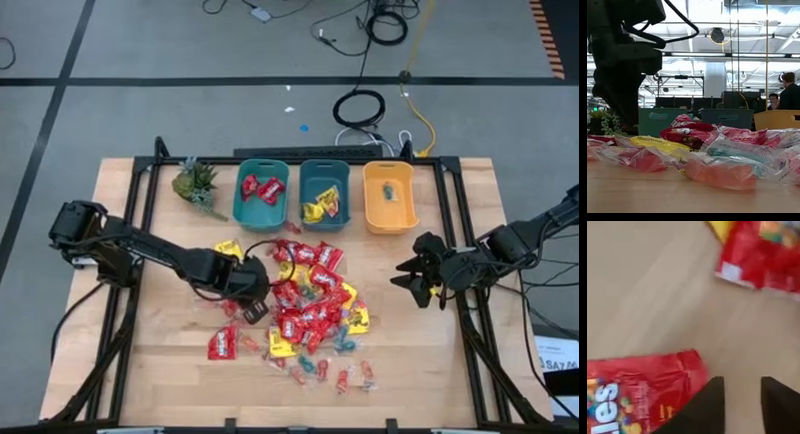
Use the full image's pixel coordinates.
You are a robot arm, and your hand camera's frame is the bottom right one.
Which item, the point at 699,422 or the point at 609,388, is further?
the point at 609,388

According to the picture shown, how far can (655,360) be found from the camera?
0.132m

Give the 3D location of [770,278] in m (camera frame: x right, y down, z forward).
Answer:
(0.038, -0.024, 0.132)

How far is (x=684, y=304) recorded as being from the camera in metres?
0.141

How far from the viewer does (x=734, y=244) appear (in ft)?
0.435

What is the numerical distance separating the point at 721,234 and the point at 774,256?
2.8cm

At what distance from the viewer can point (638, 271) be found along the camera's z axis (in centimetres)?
14.0

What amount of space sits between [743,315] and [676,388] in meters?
0.051

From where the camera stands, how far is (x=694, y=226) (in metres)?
0.141

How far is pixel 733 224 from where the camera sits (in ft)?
0.442

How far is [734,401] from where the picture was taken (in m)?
0.141

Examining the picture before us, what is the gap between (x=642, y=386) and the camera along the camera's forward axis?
0.130 metres

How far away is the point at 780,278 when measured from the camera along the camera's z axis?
0.432 feet

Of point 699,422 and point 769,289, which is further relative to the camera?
point 769,289

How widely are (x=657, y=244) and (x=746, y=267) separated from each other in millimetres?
46

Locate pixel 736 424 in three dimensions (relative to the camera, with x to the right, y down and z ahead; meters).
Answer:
(0.023, 0.052, 0.142)

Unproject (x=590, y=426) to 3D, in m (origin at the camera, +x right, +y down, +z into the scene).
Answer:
(-0.049, 0.048, 0.133)

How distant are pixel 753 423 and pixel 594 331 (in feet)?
0.311

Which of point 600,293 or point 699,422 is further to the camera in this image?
point 600,293

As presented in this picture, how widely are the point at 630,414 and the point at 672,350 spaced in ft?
0.120

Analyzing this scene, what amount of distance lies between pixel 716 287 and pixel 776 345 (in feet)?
0.145
